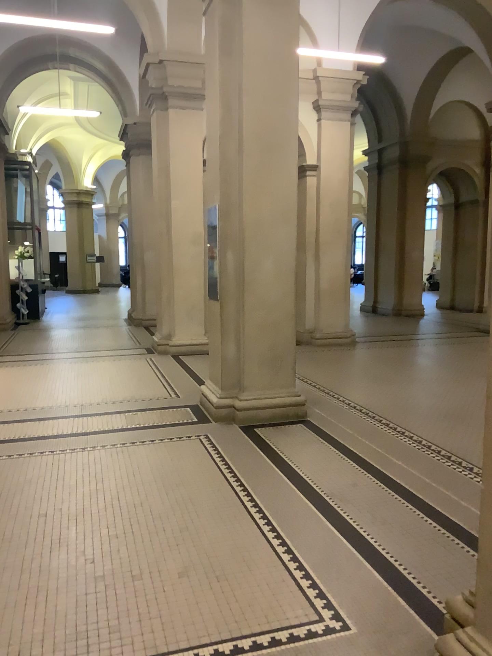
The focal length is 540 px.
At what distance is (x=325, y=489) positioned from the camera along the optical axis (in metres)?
3.63

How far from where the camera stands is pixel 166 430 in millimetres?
4859

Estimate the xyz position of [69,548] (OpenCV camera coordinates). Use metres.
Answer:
(-0.93, 1.21, 2.89)

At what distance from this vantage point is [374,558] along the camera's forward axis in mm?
2801

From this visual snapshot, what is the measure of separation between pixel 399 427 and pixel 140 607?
10.1 ft

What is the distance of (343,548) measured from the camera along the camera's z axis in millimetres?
2893

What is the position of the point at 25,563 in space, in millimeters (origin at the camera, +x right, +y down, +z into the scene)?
(-1109, 1228, 2750)

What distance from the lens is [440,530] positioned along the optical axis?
3.09 m

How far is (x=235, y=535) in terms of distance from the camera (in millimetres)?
3020

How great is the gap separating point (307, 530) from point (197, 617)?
94 centimetres

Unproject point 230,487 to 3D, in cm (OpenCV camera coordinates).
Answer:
(-10, 112, 367)

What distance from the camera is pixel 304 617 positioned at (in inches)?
92.0

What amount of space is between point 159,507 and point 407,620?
1.61 meters

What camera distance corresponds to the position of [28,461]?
13.6ft

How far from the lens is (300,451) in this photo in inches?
172
